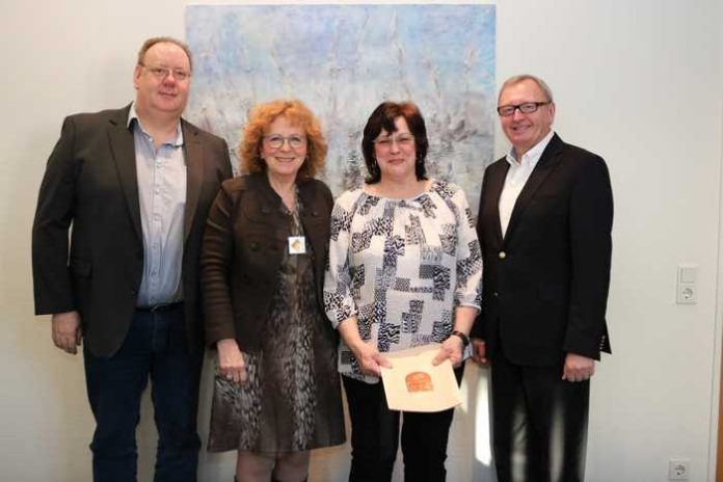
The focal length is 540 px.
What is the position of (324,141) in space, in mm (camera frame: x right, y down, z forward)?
(-133, -359, 1960)

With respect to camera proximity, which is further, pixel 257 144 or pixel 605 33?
pixel 605 33

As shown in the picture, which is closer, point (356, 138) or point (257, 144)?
point (257, 144)

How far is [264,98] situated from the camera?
2.27 meters

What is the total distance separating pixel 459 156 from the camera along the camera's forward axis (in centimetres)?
230

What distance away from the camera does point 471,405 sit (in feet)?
7.79

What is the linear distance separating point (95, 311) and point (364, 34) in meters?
1.49

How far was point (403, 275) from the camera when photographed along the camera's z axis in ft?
5.74

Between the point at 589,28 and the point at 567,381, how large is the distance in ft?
4.70

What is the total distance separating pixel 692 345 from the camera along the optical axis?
92.4 inches

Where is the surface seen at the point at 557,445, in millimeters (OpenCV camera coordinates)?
(685, 714, 1895)

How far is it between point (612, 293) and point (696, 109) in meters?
0.84

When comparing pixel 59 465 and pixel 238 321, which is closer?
pixel 238 321

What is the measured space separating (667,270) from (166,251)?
6.67 ft

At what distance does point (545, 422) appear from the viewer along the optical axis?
1.88 meters

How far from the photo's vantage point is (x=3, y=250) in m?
2.34

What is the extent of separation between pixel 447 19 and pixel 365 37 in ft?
1.14

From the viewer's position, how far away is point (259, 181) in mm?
1864

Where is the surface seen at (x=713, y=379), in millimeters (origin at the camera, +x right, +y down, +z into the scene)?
(1526, 602, 2352)

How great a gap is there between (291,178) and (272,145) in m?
0.13

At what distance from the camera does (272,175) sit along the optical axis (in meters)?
1.89
